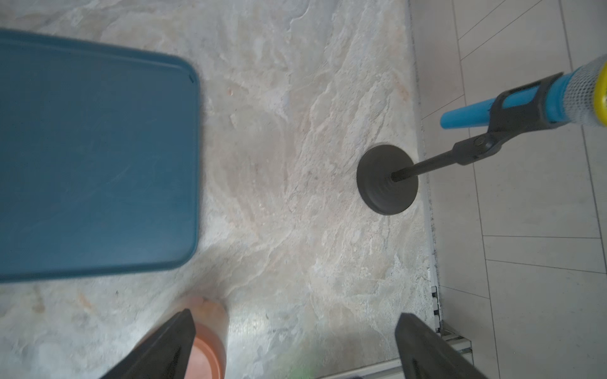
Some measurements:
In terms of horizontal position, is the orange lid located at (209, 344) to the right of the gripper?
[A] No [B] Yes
A
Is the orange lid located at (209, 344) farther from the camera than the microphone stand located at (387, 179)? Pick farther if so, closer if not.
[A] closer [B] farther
A
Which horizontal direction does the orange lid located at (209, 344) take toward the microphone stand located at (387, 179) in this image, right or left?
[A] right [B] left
A
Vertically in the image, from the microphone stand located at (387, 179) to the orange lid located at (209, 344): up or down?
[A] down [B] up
A
